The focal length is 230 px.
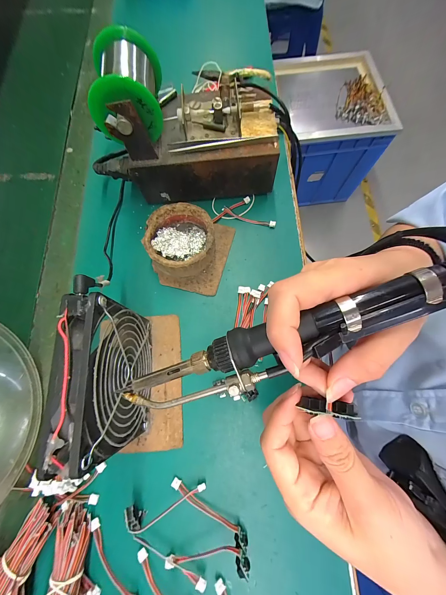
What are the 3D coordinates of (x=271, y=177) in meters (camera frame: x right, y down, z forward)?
(0.064, -0.156, 0.304)

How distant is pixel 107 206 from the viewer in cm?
33.0

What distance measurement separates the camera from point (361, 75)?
3.135ft

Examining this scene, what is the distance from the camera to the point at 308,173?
39.66 inches

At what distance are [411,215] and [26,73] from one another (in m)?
0.699

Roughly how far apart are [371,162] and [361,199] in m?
0.276

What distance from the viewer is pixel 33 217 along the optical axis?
33.9 cm

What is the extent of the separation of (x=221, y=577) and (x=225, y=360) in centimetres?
24.6

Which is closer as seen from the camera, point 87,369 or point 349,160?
point 87,369

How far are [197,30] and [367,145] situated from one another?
708mm

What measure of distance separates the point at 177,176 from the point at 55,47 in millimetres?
455

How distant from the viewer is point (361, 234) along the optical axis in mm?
1450

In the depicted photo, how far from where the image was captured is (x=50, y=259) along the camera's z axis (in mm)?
319

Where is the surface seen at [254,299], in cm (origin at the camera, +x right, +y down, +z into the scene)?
(3.8, 0.3, 28.5)

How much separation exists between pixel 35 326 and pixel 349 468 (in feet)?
1.151

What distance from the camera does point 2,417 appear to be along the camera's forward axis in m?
0.234

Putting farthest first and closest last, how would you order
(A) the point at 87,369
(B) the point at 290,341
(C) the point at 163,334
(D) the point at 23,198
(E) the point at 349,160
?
(E) the point at 349,160
(D) the point at 23,198
(C) the point at 163,334
(A) the point at 87,369
(B) the point at 290,341

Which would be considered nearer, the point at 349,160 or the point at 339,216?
the point at 349,160

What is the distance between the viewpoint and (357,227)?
4.640 ft

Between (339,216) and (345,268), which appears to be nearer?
(345,268)

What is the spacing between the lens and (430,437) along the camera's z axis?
7.01 inches

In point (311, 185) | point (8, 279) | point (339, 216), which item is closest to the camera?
point (8, 279)

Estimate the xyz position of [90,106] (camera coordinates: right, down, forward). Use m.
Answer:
(-0.130, -0.189, 0.230)
